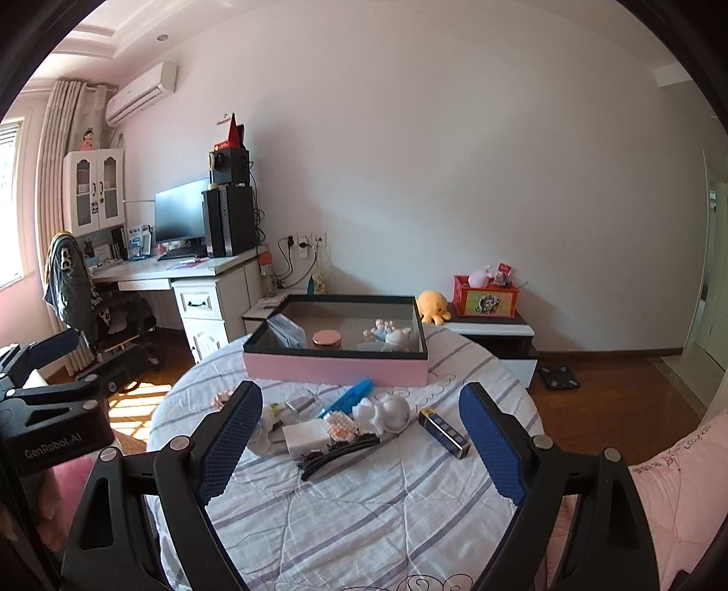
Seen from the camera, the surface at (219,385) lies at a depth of 15.5 inches.
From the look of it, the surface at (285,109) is 50.9 inches from the camera.
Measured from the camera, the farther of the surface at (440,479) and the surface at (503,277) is the surface at (503,277).
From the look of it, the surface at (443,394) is 14.7 inches from the camera.
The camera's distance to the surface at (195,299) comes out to 46.6 inches.
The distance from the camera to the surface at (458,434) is 11.0 inches.
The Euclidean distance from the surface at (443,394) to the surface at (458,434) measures 3.8 inches.
